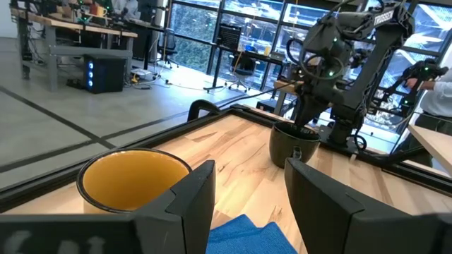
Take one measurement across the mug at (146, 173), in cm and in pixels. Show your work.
Actual span ≈ 11.2 cm
Edges: (80, 192), (185, 163)
Span in pixels = √((185 − 80)² + (192 − 163)²) = 109 px
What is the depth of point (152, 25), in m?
4.01
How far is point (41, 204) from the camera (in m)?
0.29
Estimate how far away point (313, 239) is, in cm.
7.9
